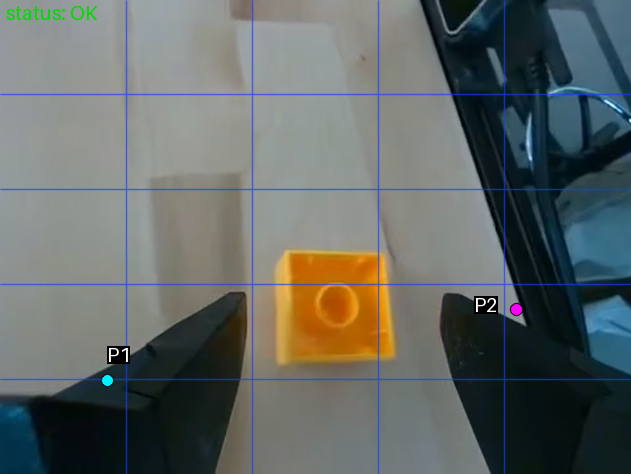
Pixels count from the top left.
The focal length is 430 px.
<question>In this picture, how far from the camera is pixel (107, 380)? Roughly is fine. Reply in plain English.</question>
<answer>Looks like 62 millimeters.</answer>
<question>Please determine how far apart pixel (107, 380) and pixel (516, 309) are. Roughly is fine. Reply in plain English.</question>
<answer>The distance is about 159 millimeters.</answer>
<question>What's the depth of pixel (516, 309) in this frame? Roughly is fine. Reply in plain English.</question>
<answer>Somewhere near 173 millimeters.</answer>
